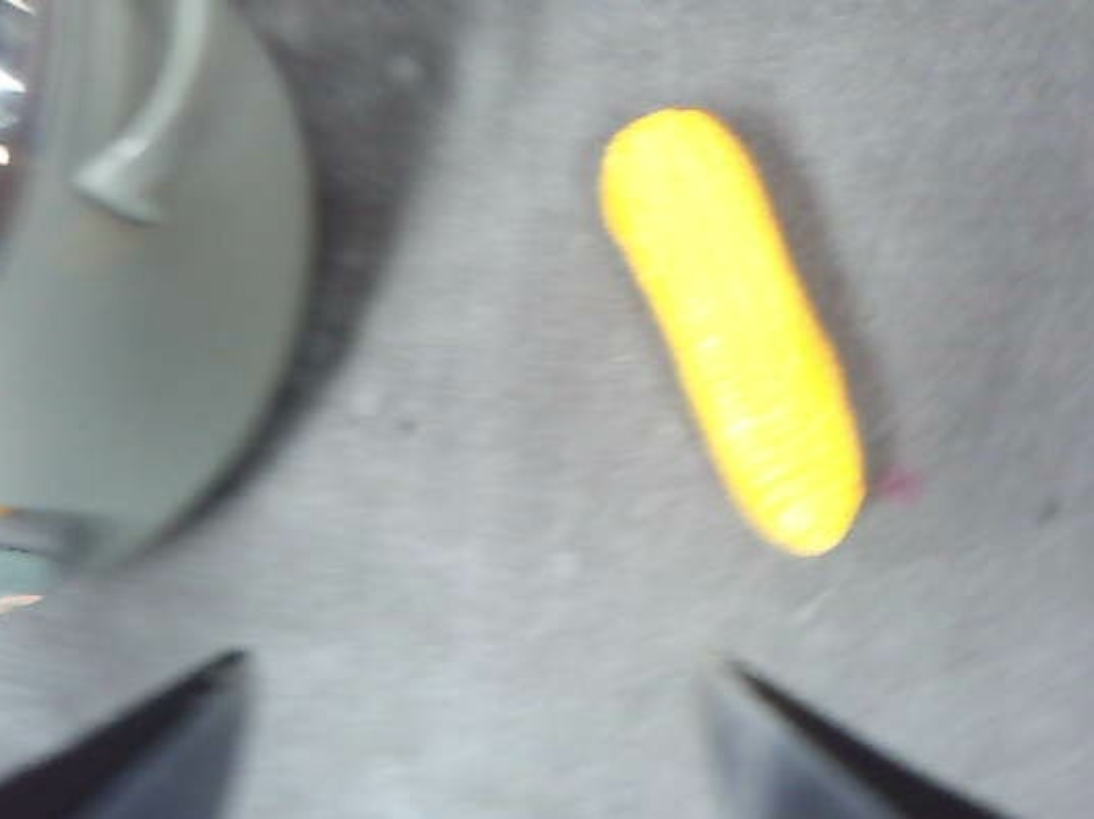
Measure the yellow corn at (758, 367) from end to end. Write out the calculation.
Actual span ≈ 13.3 cm
Endpoints: (645, 118), (837, 540)
Apparent span = √((837 - 645)² + (540 - 118)²) = 464 px
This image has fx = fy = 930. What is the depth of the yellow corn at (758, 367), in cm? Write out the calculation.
Distance from the camera = focal length · actual span / apparent span = 930 · 13.3 / 464 = 26.7 cm
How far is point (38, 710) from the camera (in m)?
0.38
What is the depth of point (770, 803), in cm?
10.8
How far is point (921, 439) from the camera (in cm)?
26.8
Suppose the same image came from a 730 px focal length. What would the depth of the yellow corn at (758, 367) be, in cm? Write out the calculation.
Distance from the camera = focal length · actual span / apparent span = 730 · 13.3 / 464 = 20.9 cm
